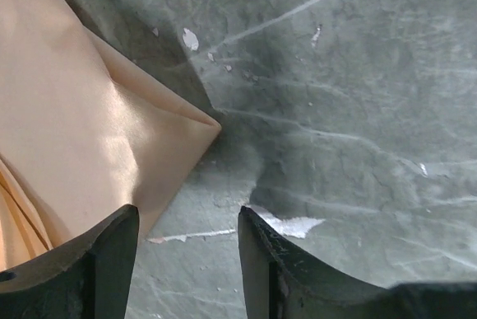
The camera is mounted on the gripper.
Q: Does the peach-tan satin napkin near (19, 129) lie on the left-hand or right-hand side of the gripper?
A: left
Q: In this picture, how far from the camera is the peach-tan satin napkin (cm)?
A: 18.5
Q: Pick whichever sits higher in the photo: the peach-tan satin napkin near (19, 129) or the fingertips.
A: the peach-tan satin napkin near (19, 129)
